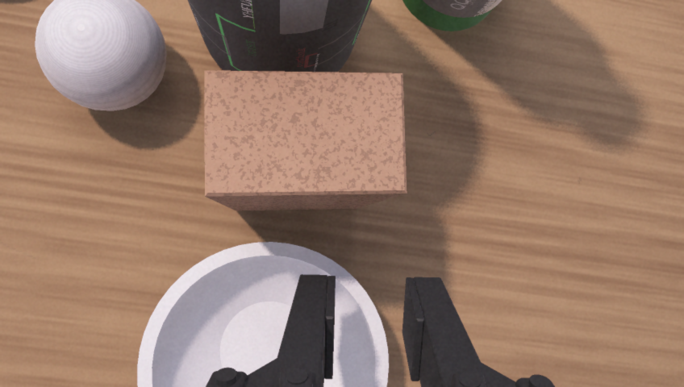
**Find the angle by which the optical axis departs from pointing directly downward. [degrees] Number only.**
8

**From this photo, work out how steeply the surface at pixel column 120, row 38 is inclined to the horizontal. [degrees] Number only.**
35

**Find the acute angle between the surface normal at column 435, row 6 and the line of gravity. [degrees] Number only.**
89

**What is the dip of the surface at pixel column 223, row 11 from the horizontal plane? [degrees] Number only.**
90

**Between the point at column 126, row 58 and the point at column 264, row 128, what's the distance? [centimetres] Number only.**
7.7

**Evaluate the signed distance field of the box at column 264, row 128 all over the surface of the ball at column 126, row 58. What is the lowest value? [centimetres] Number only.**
3.1

